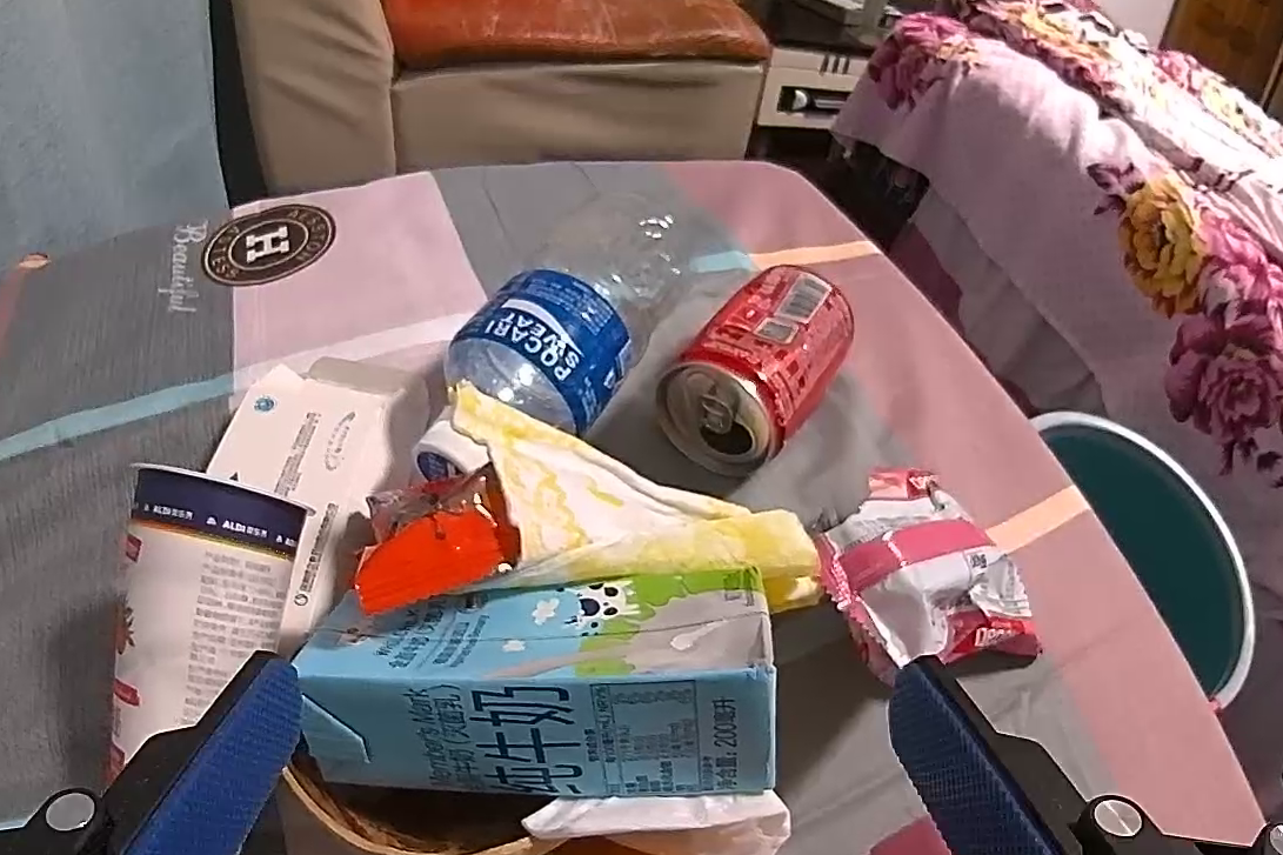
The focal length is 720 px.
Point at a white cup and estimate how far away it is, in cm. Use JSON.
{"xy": [194, 592], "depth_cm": 16.7}
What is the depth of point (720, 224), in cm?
42.4
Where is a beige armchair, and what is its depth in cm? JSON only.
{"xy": [482, 15], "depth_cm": 96.5}
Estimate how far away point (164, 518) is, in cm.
16.9
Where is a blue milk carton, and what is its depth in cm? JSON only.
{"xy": [545, 696], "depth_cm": 15.4}
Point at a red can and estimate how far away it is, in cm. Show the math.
Location: (756, 371)
Opposite edges: (704, 326), (809, 414)
Span in pixels = √((809 - 704)² + (414 - 326)²) = 137 px
Actual span ≈ 5.5 cm
Depth = focal length × actual span / span in pixels = 720 × 5.5 / 137 = 28.9 cm
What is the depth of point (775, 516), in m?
0.21
